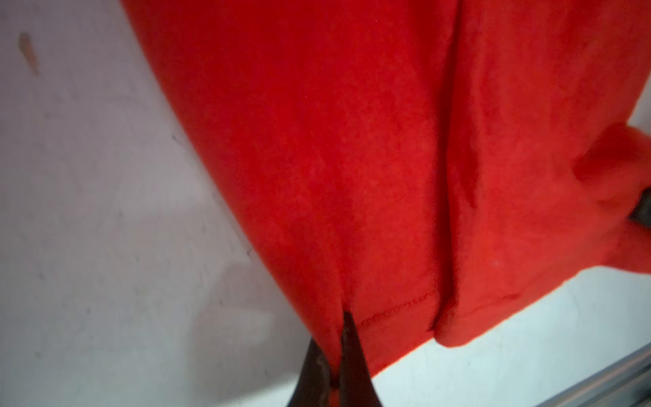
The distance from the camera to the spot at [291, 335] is 10 centimetres.
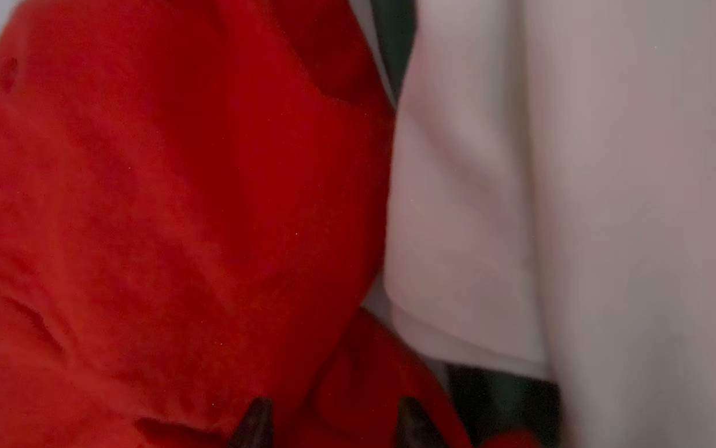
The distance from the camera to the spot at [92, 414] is 12 centimetres.
